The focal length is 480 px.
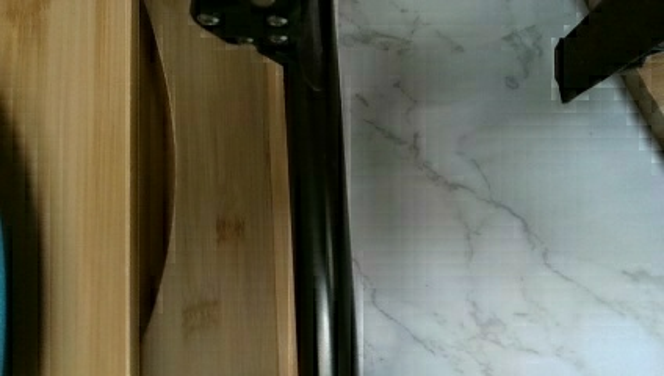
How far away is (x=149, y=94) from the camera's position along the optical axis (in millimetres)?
164

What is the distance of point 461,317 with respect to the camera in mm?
236

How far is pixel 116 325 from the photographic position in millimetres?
144

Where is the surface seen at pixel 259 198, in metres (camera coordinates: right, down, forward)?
(-0.039, 0.007, 0.234)

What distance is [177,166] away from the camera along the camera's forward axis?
177mm

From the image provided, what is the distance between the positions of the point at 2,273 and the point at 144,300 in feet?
0.127

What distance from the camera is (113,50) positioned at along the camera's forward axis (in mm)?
158

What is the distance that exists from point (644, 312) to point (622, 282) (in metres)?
0.015

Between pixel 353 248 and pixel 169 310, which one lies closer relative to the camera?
pixel 169 310

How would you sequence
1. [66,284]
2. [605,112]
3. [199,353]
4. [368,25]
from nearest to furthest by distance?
[66,284]
[199,353]
[605,112]
[368,25]

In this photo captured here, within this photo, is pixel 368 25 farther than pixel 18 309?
Yes

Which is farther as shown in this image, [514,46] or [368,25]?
[368,25]

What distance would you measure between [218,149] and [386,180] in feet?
0.307

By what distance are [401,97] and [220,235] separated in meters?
0.124

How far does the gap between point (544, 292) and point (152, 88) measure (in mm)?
189

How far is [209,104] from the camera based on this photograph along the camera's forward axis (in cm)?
20.2

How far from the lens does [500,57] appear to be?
246 millimetres

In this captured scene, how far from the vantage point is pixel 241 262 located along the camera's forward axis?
21.4cm

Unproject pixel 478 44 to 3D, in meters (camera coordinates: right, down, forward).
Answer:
(0.072, -0.072, 0.251)

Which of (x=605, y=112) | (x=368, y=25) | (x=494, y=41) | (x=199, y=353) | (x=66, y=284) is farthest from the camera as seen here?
(x=368, y=25)

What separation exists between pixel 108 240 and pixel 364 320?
0.144 m

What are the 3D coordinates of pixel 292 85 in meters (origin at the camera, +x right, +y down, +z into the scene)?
(-0.018, -0.037, 0.181)

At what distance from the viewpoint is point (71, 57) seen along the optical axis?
16.4 centimetres
